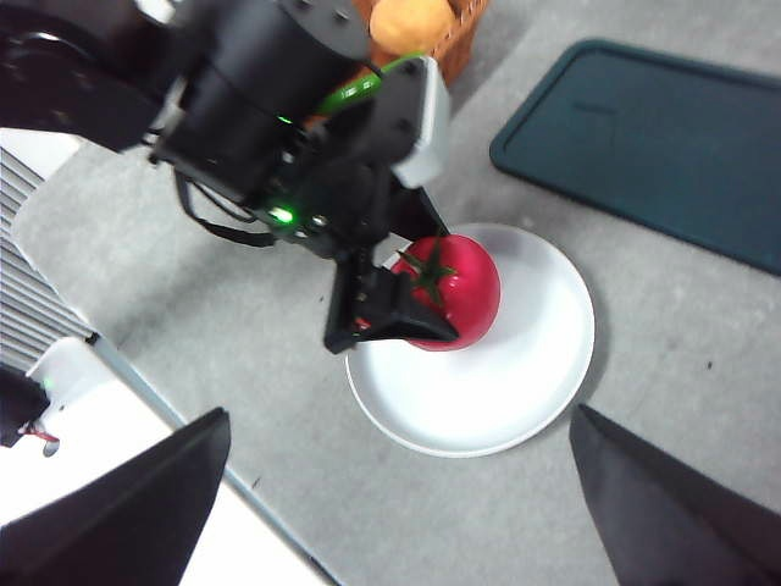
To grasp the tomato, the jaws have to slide right.
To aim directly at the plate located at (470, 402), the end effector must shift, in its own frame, down.
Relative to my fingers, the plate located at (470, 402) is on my right.
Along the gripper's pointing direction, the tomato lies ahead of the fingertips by 8.7 inches.
